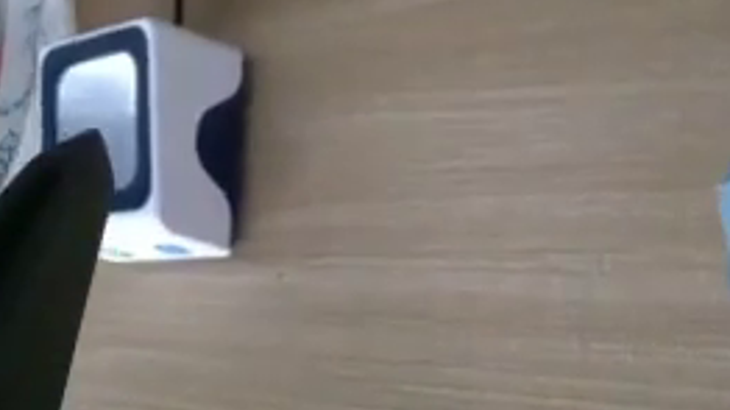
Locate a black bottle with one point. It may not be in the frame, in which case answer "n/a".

n/a

Give the pixel coordinates of the white barcode scanner. It may not be in the frame, in which case answer "n/a".

[151, 138]

